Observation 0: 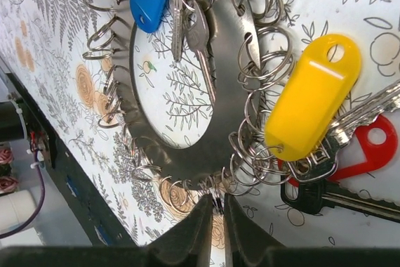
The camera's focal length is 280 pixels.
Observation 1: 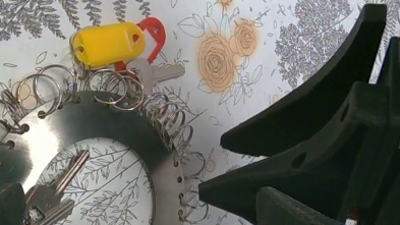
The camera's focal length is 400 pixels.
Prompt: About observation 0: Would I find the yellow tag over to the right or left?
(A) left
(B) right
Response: B

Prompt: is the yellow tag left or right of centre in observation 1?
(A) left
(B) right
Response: A

